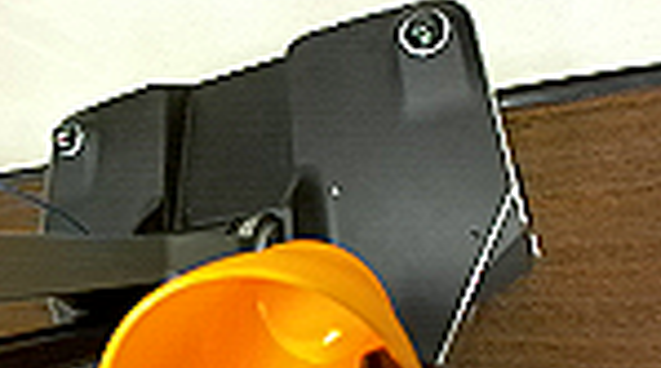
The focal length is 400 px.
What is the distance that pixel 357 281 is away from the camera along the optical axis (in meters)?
0.138

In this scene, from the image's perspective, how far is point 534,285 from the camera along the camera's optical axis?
62.5cm

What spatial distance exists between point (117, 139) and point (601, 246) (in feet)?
2.446

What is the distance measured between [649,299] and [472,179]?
0.410 meters

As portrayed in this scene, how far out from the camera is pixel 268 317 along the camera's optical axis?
17.9cm

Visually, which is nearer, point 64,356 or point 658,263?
point 64,356

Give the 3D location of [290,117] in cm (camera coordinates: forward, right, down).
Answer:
(52.8, -5.2, -8.8)

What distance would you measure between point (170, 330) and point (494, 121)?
37.4 cm

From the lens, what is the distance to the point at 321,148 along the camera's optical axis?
0.464m

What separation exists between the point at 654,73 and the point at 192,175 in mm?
732

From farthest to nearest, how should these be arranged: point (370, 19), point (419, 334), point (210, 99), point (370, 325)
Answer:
point (210, 99) > point (370, 19) > point (419, 334) > point (370, 325)

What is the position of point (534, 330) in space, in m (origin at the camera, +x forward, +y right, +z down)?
(0.620, 0.319, 0.229)

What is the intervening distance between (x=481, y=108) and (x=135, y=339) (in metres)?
0.390

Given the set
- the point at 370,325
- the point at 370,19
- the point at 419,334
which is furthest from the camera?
the point at 370,19

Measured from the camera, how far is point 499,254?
1.256ft

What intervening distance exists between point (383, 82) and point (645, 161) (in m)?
0.457

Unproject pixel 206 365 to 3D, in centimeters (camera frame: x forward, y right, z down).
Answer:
(15.2, -4.7, 7.0)

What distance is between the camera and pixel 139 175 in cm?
55.5

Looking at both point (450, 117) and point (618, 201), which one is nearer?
point (450, 117)

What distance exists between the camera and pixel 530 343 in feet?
2.033

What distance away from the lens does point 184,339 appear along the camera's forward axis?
0.145 m

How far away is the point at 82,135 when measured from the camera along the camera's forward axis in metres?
0.603
